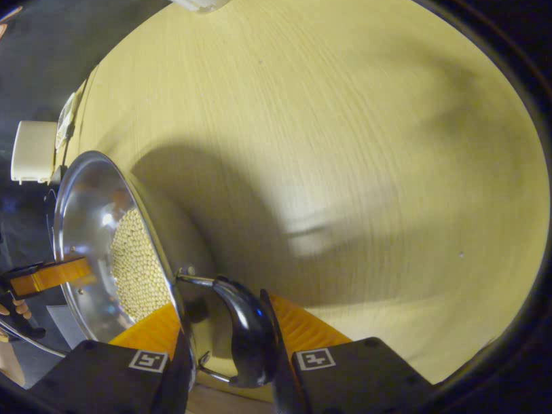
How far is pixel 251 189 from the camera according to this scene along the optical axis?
0.155 m

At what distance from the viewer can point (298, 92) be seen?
134mm

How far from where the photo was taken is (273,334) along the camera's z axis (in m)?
0.080

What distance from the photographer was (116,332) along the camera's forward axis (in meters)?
0.178

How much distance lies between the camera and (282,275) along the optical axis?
14.9 cm

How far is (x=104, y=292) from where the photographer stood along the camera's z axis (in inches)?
7.87

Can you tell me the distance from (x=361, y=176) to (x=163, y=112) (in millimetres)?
196

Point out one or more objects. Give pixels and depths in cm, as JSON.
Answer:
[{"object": "pot", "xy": [85, 209], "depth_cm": 18.9}]

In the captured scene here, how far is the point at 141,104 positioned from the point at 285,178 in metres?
0.204

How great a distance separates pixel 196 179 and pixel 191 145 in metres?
0.036

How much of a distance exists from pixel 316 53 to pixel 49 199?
0.470 m

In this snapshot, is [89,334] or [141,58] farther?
[141,58]

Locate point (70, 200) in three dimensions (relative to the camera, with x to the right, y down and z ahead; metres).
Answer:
(-0.247, -0.010, 0.176)

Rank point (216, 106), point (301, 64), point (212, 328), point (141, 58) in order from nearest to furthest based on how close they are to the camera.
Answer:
point (212, 328) → point (301, 64) → point (216, 106) → point (141, 58)

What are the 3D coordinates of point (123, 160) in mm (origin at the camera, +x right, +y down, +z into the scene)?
(-180, -66, 210)

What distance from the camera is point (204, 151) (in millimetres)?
167

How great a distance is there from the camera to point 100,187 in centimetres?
17.8

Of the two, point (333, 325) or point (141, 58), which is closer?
point (333, 325)
